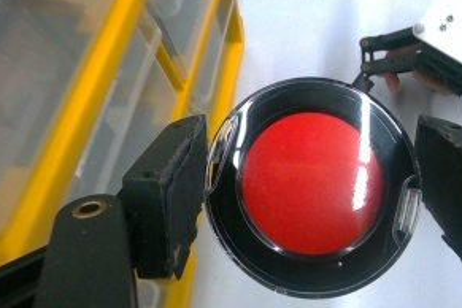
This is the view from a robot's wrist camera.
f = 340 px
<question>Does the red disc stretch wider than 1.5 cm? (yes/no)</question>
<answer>Yes.</answer>
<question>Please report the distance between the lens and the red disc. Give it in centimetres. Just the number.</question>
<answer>8.4</answer>
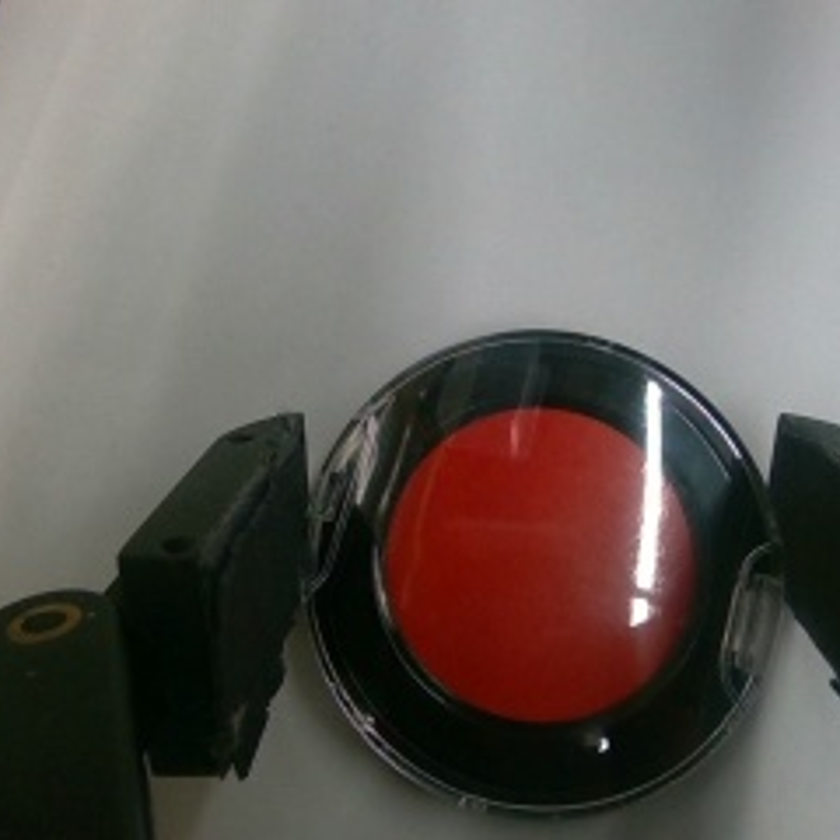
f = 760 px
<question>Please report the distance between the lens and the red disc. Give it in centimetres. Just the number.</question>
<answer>9.6</answer>
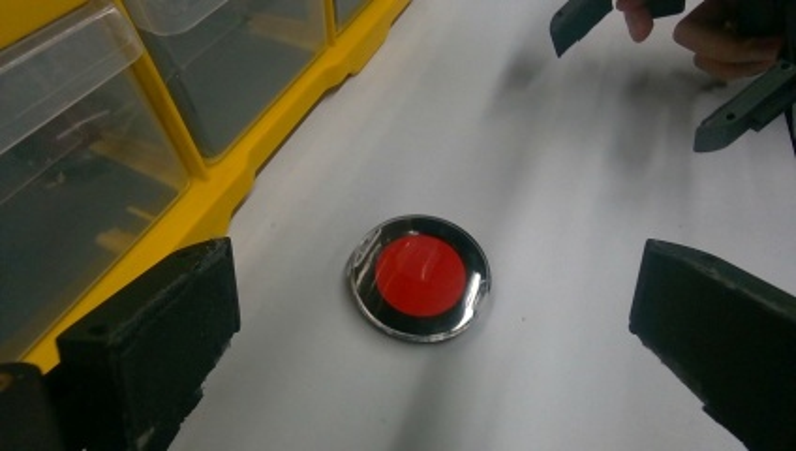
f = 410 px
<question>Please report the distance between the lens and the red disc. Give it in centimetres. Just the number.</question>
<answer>17.8</answer>
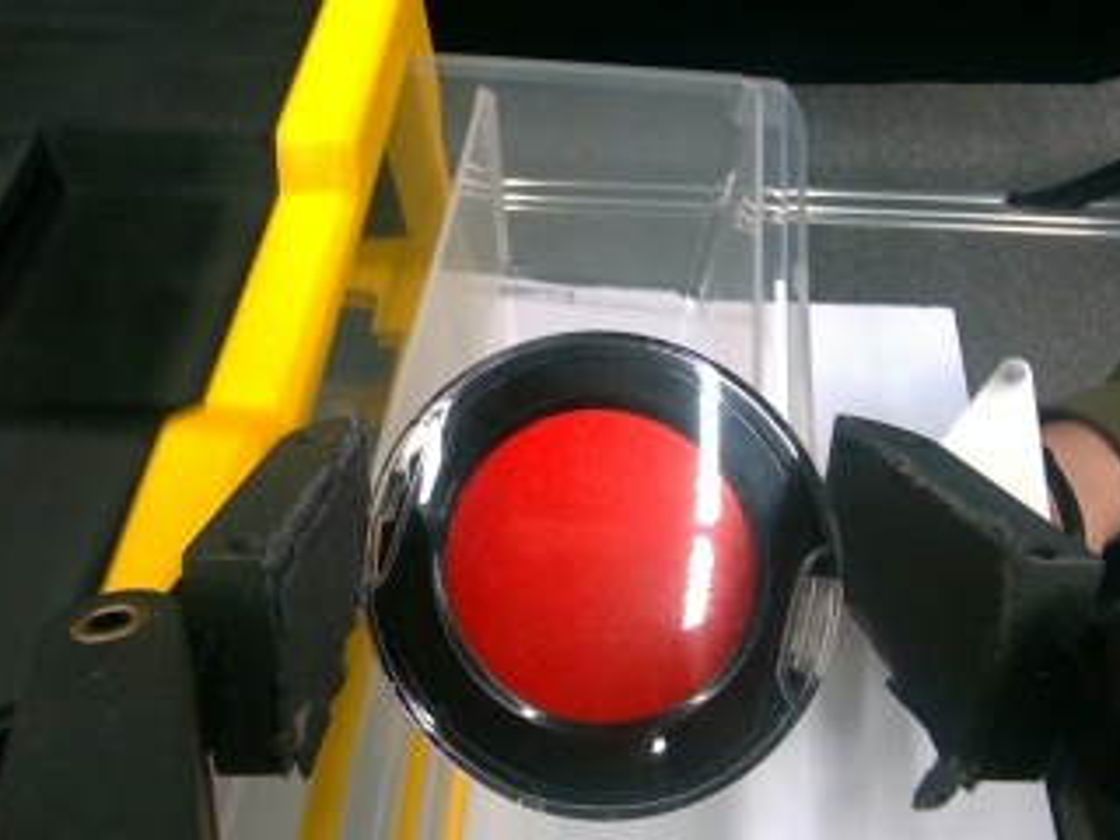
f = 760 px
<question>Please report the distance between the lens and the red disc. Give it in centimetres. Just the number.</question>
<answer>8.3</answer>
